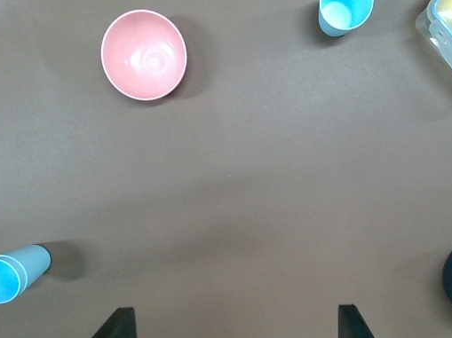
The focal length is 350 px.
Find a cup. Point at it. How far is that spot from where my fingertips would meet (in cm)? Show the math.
Where the fingertips would meet: at (238, 310), depth ≈ 16.4 cm
Cup: at (3, 276), depth ≈ 58.2 cm
Ahead = object depth - fingertip depth = 58.2 - 16.4 = 41.8 cm
Right of the fingertips ≈ -42.9 cm
Down from the fingertips ≈ 9.7 cm
Total distance = sqrt(ahead^2 + right^2 + down^2) = sqrt(41.8^2 + (-42.9)^2 + 9.7^2) = 60.7 cm
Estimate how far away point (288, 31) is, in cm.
56.8
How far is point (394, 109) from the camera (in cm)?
58.6
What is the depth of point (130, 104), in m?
0.59
